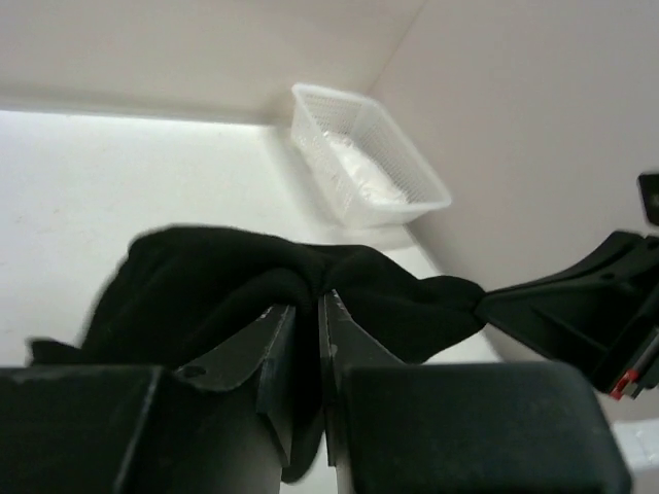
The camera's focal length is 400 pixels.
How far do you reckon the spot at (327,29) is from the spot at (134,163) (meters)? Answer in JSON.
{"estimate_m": 0.446}
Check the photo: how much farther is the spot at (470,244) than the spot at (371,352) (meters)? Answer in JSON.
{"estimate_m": 0.745}
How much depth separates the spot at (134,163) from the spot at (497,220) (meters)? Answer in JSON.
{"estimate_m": 0.143}
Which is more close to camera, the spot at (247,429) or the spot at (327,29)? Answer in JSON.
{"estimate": "spot at (247,429)"}
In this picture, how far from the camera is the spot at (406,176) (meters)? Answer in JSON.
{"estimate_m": 0.902}
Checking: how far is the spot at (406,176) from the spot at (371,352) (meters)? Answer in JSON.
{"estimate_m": 0.859}
